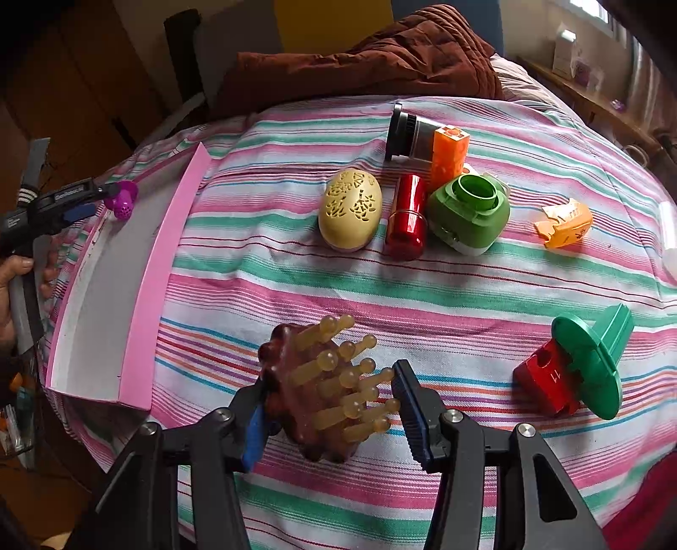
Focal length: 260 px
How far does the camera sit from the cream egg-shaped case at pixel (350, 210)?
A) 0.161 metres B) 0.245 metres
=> A)
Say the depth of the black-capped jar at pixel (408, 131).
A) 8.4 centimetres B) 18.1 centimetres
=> B)
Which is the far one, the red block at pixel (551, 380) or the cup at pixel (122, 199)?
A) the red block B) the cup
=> B)
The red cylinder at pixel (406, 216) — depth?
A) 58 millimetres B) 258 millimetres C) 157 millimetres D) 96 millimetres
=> C)
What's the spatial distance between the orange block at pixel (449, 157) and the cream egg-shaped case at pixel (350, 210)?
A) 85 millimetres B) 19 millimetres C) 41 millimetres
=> A)
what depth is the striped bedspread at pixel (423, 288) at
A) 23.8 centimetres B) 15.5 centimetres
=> B)
